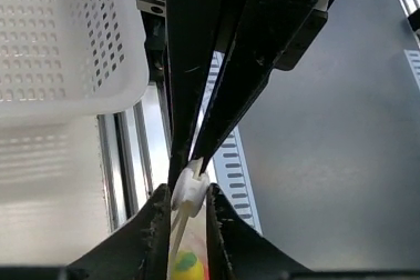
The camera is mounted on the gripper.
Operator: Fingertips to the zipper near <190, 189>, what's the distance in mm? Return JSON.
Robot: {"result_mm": 10}
